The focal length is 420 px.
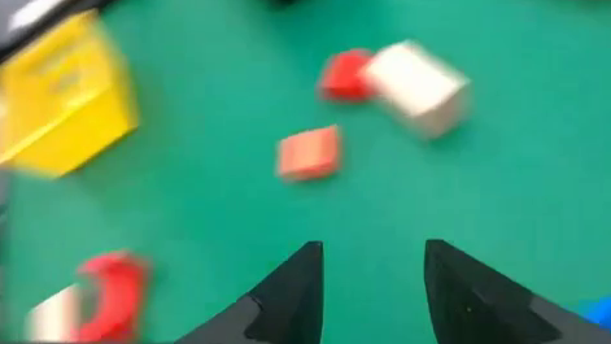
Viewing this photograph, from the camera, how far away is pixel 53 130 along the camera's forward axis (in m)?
0.368

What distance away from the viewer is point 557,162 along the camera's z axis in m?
0.220

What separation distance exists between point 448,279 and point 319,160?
19.6cm

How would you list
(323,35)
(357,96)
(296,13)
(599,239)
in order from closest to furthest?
(599,239) → (357,96) → (323,35) → (296,13)

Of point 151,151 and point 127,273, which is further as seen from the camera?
point 151,151

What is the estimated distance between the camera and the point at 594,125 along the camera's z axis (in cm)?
21.9

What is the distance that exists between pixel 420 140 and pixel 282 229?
0.108 m

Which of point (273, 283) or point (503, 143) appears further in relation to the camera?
point (503, 143)

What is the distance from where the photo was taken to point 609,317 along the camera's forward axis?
143 millimetres

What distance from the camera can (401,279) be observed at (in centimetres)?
23.0

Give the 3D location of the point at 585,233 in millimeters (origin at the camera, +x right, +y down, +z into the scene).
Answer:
(140, 30, 198)

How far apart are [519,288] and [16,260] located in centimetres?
44.2

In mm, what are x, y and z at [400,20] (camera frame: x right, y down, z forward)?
(74, -117, 322)

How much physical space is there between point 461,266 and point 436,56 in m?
0.237

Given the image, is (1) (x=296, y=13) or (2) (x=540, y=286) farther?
(1) (x=296, y=13)

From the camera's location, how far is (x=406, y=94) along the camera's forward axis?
251 mm

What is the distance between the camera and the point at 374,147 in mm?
279

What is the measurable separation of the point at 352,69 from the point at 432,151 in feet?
0.282

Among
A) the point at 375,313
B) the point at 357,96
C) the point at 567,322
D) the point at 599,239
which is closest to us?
the point at 567,322

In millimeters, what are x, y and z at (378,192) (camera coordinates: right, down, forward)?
(46, 13, 262)

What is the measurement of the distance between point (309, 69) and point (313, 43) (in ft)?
0.091

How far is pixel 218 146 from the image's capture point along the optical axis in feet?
1.139

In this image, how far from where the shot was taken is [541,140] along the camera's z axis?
0.752 ft
